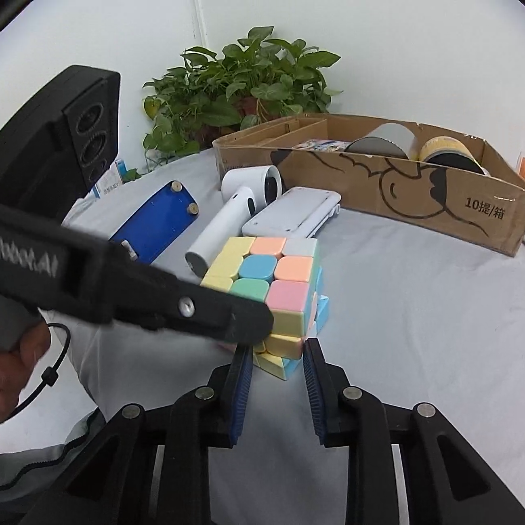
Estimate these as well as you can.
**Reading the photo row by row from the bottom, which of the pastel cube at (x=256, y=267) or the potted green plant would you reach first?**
the pastel cube

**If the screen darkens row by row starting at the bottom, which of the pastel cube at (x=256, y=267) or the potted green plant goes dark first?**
the pastel cube

